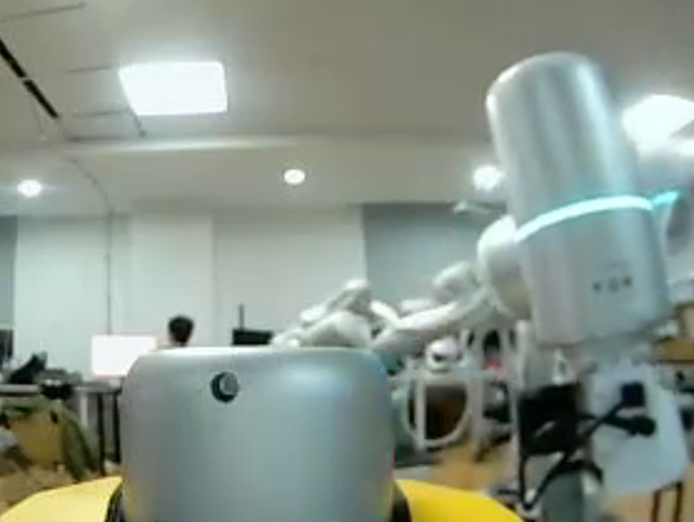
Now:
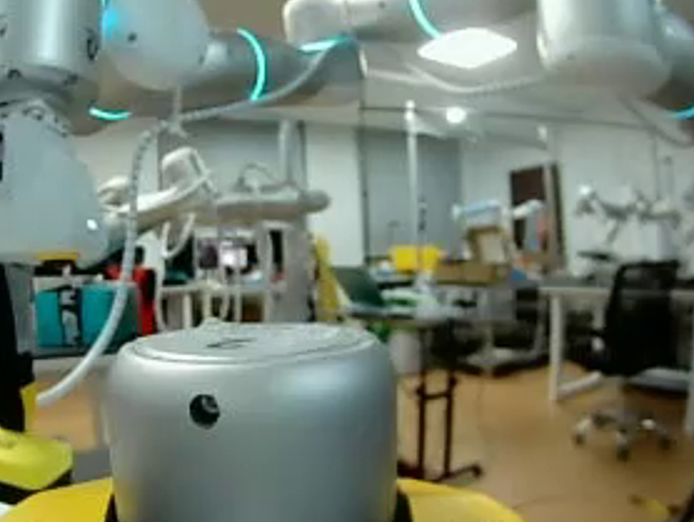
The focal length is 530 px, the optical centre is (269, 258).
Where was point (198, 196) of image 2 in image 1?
[480, 312]
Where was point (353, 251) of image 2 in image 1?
hidden
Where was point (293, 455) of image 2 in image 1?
moved
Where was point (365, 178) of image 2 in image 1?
hidden
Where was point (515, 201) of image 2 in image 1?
out of view
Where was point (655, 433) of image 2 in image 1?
out of view
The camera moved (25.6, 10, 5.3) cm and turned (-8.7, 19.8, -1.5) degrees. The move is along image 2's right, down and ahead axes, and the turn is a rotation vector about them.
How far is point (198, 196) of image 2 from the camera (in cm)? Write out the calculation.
Match in image 1: (480, 312)
Lens distortion: too large to triangulate
Depth by eye ≈ 142.3 cm
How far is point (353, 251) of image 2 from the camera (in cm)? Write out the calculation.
Match in image 1: hidden, so can't triangulate
Depth by eye ≈ 471.0 cm
